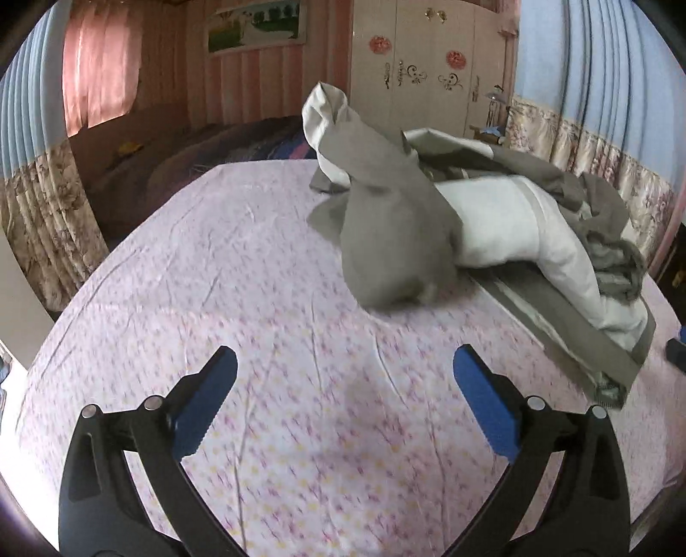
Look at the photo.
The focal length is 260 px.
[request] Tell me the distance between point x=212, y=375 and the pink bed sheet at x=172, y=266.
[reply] 23.3 cm
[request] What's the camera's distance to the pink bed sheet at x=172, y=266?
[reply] 25.7 cm
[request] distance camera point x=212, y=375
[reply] 8.4 cm
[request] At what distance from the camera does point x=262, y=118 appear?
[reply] 277.8 cm
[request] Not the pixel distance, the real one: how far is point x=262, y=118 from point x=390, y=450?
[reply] 351.6 cm
